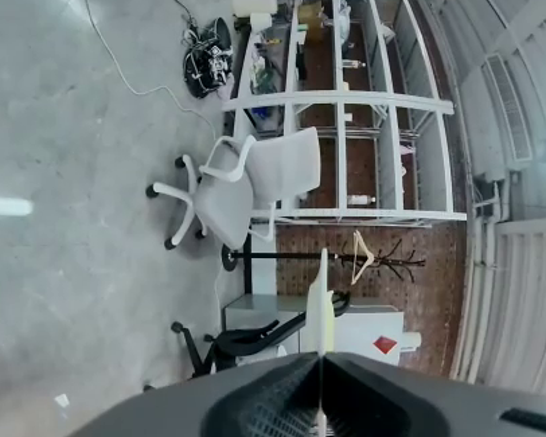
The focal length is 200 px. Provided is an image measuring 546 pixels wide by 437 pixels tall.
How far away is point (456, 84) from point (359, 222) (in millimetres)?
2116

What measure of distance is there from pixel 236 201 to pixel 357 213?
77.4 centimetres

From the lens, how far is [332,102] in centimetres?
146.1

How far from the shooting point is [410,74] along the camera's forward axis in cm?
166.4

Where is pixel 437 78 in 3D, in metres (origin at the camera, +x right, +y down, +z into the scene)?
(1.888, -1.862, 1.797)

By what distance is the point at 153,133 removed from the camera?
1.003 m

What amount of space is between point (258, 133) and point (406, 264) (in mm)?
1756

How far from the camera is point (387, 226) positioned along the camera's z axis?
1.742 m

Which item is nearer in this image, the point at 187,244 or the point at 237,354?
the point at 237,354

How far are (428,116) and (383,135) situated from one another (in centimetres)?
44.8

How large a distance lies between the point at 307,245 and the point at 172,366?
1.437 m

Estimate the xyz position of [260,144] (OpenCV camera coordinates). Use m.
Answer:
(-0.067, -0.357, 0.986)

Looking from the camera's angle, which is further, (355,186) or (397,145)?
(355,186)

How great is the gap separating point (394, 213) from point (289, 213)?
713 mm

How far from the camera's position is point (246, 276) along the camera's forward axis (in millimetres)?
1987

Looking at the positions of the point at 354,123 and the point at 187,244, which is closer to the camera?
the point at 187,244

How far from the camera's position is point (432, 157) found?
4.436 ft

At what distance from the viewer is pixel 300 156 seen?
1.069 metres

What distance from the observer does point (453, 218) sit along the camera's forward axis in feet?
3.522

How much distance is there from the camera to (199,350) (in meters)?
1.185

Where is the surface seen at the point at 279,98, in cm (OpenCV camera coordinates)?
(1.8, -95.1, 154.8)
